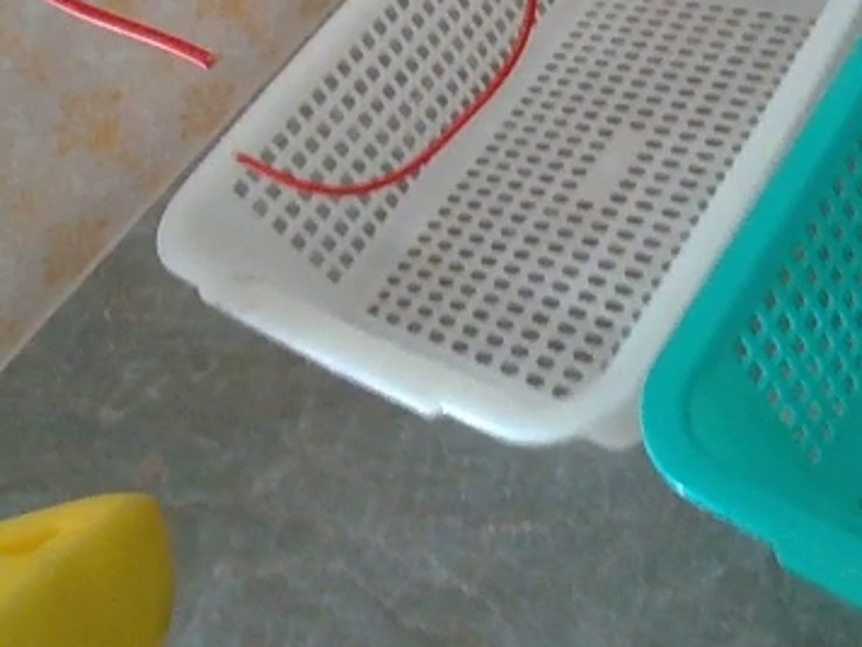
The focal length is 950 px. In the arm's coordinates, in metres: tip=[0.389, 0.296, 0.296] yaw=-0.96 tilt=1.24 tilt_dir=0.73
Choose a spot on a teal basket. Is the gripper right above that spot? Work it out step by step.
Teal basket: pixel (809, 459)
Where the gripper would land: below the picture
Error right in the picture ≈ 0.002 m
Error up in the picture ≈ 0.128 m
Picture right, in the arm's axes = (cos(yaw), sin(yaw)) = (cos(-0.96), sin(-0.96)) = (0.574, -0.819)
Picture up, in the arm's axes = (-sin(yaw), cos(yaw)) = (0.819, 0.574)
Move = error right × picture right + error up × picture up = 0.002 × (0.574, -0.819) + 0.128 × (0.819, 0.574) = (0.106, 0.072) m
Goal = tip + move = (0.389, 0.296) + (0.106, 0.072) = (0.495, 0.368) m
Distance to move = √(0.106² + 0.072²) = 0.128 m
Lined up (within 0.02 m)? 0.128 ≥ 0.02, so no
